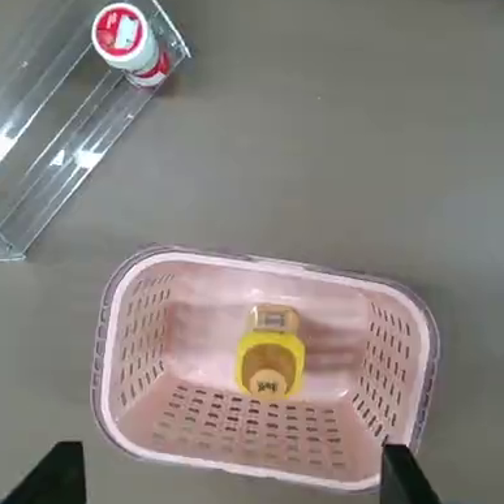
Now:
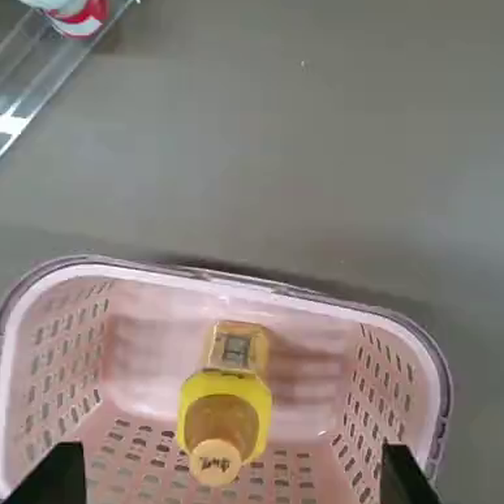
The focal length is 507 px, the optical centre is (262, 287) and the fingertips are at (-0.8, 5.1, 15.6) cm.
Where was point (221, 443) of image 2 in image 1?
[271, 371]
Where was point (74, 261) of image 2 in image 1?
[157, 251]
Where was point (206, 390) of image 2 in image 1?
[257, 341]
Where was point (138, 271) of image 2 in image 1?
[203, 256]
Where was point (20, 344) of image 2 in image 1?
[120, 312]
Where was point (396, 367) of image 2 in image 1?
[398, 329]
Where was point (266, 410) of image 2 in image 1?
[301, 355]
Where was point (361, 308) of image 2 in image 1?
[370, 279]
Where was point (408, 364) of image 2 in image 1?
[406, 323]
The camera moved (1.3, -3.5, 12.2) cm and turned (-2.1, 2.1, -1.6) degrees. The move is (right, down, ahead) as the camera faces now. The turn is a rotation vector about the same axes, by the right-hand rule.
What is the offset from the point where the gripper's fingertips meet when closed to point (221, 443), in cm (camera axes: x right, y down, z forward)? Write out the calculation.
Same point in image 1: (271, 371)
Lens distortion: small
With the camera's turn undone = (271, 371) rotated by (2.1, -2.1, 1.6) degrees = (250, 352)
Disparity in y = 352 - 443 = -91 px
Pixels from centre = 352 - 287 = 65 px
Depth = (focal length × move down - pixels from centre × move ahead) / disparity = (507 × (-3.5) - 65 × 12.2) / (-91) = (-1774.5 - 793) / (-91) = -2567.5 / (-91) = 28.2 cm
Right of the camera = (x - centre x) × depth / focal length = (221 - 262) × 28.2 / 507 = -2.3 cm
Down from the camera = (y - centre y) × depth / focal length = (443 - 287) × 28.2 / 507 = 8.7 cm
From the fingertips = (right, down, depth) - fingertips = (-2.3, 8.7, 28.2) - (-0.8, 5.1, 15.6) = (-1.5, 3.6, 12.6) cm
Between the fingers? no
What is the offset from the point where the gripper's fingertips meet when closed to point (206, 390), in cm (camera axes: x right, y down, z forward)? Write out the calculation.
Same point in image 1: (257, 341)
Lens distortion: small
With the camera's turn undone = (257, 341) rotated by (2.1, -2.1, 1.6) degrees = (237, 322)
Disparity in y = 322 - 390 = -68 px
Pixels from centre = 322 - 287 = 35 px
Depth = (focal length × move down - pixels from centre × move ahead) / disparity = (507 × (-3.5) - 35 × 12.2) / (-68) = (-1774.5 - 427) / (-68) = -2201.5 / (-68) = 32.4 cm
Right of the camera = (x - centre x) × depth / focal length = (206 - 262) × 32.4 / 507 = -3.6 cm
Down from the camera = (y - centre y) × depth / focal length = (390 - 287) × 32.4 / 507 = 6.6 cm
From the fingertips = (right, down, depth) - fingertips = (-3.6, 6.6, 32.4) - (-0.8, 5.1, 15.6) = (-2.8, 1.5, 16.8) cm
Between the fingers? no
